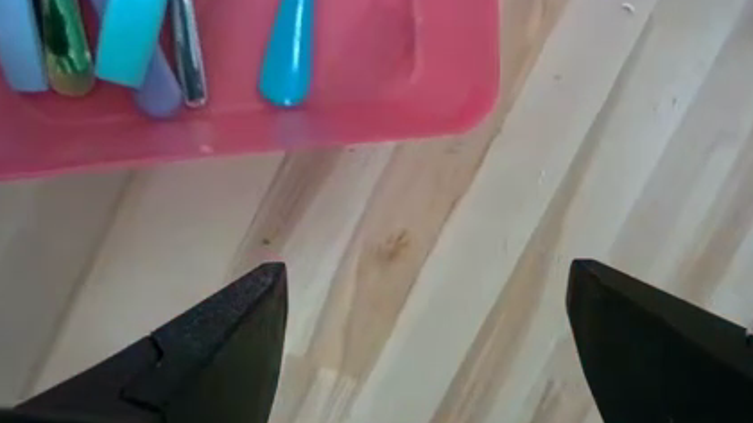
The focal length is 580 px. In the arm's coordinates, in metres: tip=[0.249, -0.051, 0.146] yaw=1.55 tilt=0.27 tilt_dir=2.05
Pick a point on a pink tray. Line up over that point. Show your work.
Pink tray: pixel (388, 70)
Where the gripper would land: (316, 148)
Gap right in the picture ~ 0.033 m
Gap up in the picture ~ 0.034 m
Picture right, in the arm's axes = (cos(yaw), sin(yaw)) = (cos(1.55), sin(1.55)) = (0.021, 1.000)
Picture up, in the arm's axes = (-sin(yaw), cos(yaw)) = (-1.000, 0.021)
Move = gap right * picture right + gap up * picture up = 0.033 * (0.021, 1.000) + 0.034 * (-1.000, 0.021) = (-0.033, 0.034) m
Target = tip + move = (0.249, -0.051) + (-0.033, 0.034) = (0.216, -0.017) m
Distance to move = sqrt((-0.033)**2 + 0.034**2) = 0.047 m
Lined up before the move (within 0.02 m)? 0.047 >= 0.02, so no
